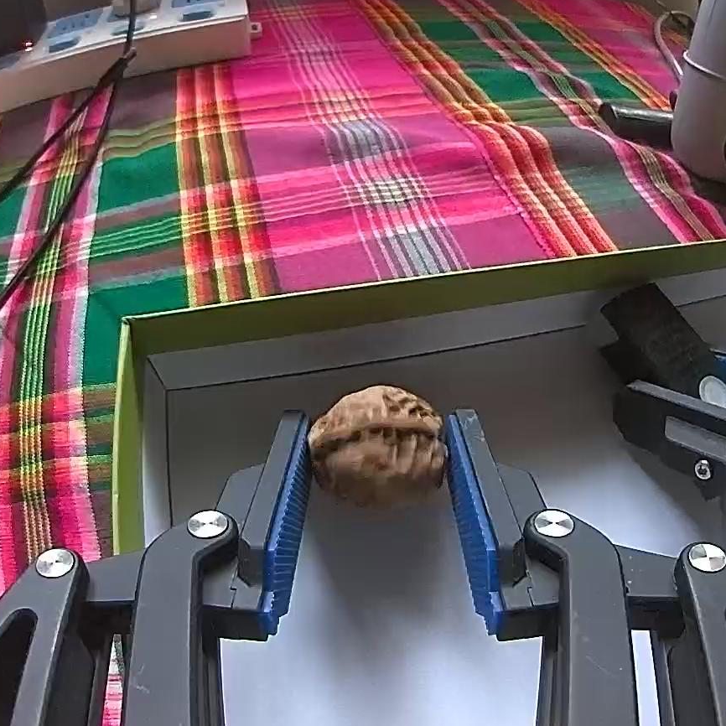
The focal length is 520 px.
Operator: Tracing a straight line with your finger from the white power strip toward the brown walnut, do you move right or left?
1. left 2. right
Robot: 2
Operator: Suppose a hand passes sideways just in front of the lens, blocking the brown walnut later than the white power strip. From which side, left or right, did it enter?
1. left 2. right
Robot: 1
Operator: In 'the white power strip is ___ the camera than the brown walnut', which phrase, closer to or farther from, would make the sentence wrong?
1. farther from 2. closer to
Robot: 2
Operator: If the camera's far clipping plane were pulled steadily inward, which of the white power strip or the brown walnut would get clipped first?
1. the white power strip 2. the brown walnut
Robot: 1
